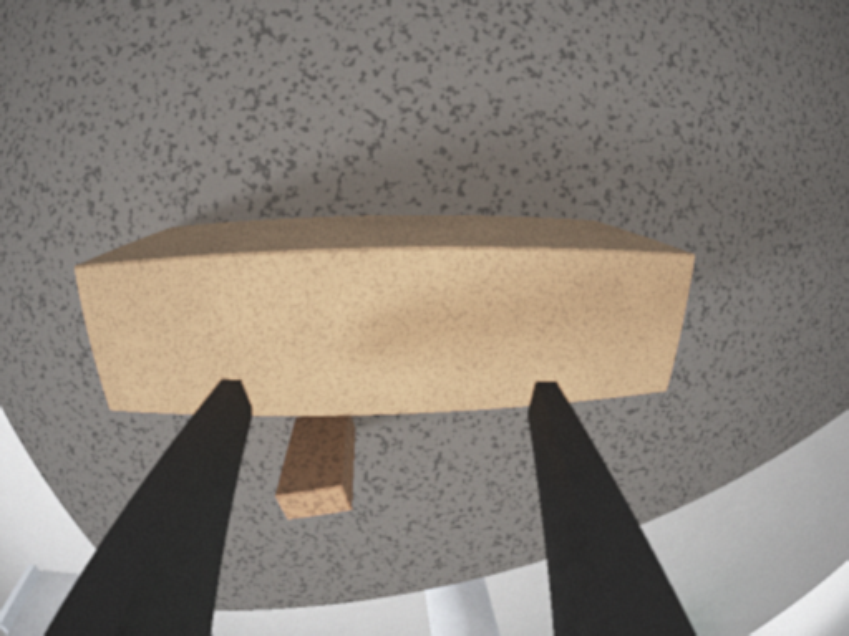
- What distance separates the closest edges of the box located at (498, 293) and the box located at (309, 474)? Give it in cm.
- approximately 4.4 cm
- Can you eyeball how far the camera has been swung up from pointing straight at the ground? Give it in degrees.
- approximately 21°
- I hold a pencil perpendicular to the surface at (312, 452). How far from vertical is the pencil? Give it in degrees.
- approximately 90°
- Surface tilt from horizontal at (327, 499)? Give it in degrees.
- approximately 1°
